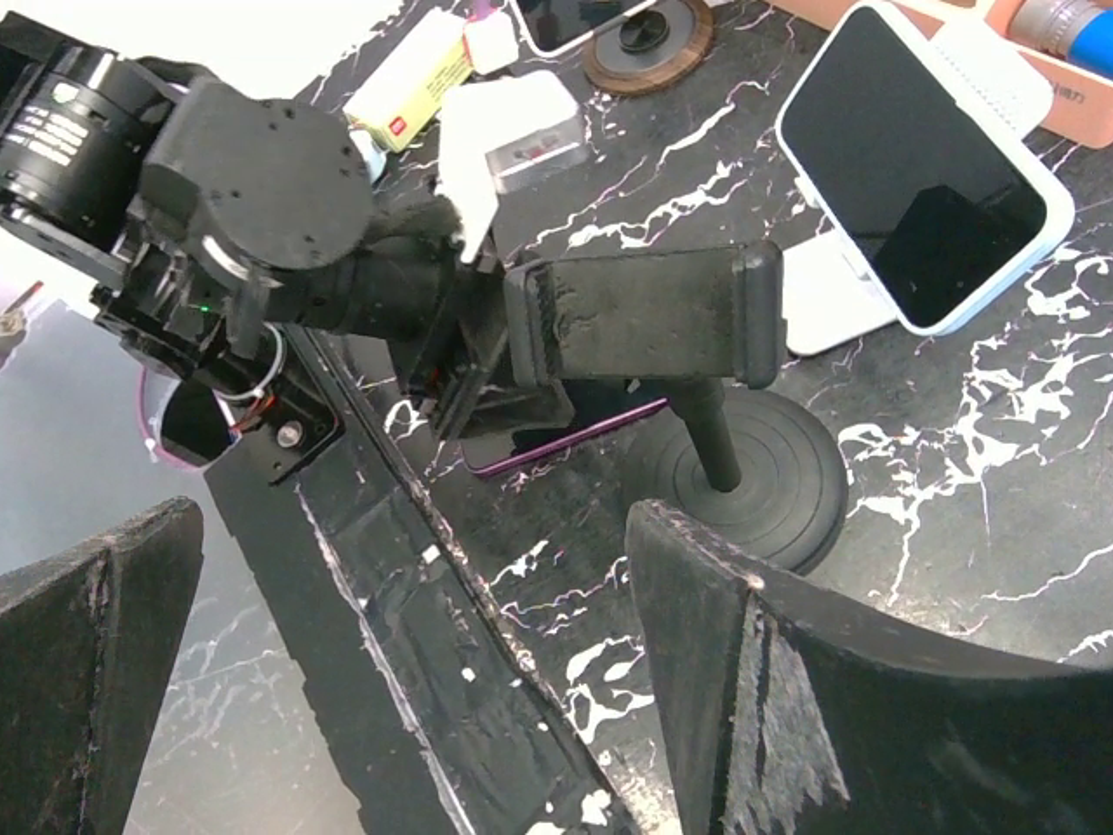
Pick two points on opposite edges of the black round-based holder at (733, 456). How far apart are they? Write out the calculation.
Real span ≈ 10.8 cm
Opposite edges: (640, 426), (845, 508)
Span in pixels = sqrt((845 - 640)^2 + (508 - 426)^2) = 221 px
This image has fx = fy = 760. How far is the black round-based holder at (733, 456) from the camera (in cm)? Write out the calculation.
Distance = focal length * real span / span in pixels = 760 * 10.8 / 221 = 37.1 cm
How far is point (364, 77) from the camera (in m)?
0.67
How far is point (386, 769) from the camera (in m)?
0.42
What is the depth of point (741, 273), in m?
0.18
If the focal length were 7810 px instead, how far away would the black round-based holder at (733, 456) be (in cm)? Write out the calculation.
Distance = focal length * real span / span in pixels = 7810 * 10.8 / 221 = 381.7 cm
